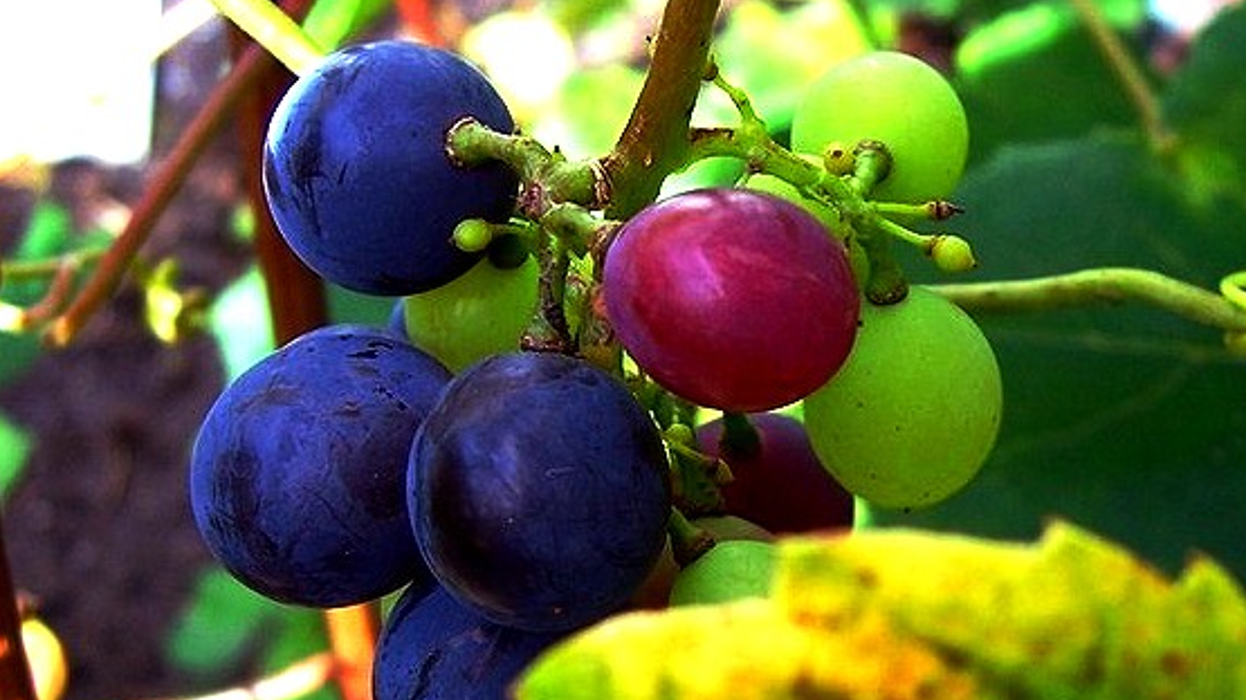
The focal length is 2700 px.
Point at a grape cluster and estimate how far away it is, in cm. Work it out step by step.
Location: (589, 407)
Edges: (205, 528), (946, 212)
Span in the image = sqrt((946 - 205)**2 + (528 - 212)**2) = 806 px
Physical span ~ 5.1 cm
Depth = focal length * physical span / span in the image = 2700 * 5.1 / 806 = 17.1 cm
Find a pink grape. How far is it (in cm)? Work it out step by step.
Location: (730, 299)
Edges: (605, 259), (854, 335)
Span in the image = sqrt((854 - 605)**2 + (335 - 259)**2) = 260 px
Physical span ~ 1.5 cm
Depth = focal length * physical span / span in the image = 2700 * 1.5 / 260 = 15.6 cm
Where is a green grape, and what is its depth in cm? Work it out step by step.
Location: (910, 404)
Edges: (867, 499), (953, 306)
Span in the image = sqrt((953 - 867)**2 + (499 - 306)**2) = 211 px
Physical span ~ 1.4 cm
Depth = focal length * physical span / span in the image = 2700 * 1.4 / 211 = 17.9 cm
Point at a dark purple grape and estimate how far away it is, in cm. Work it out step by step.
Location: (539, 490)
Edges: (499, 355), (578, 624)
Span in the image = sqrt((578 - 499)**2 + (624 - 355)**2) = 280 px
Physical span ~ 1.6 cm
Depth = focal length * physical span / span in the image = 2700 * 1.6 / 280 = 15.4 cm
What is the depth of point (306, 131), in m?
0.17
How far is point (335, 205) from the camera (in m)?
0.17
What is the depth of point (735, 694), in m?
0.14
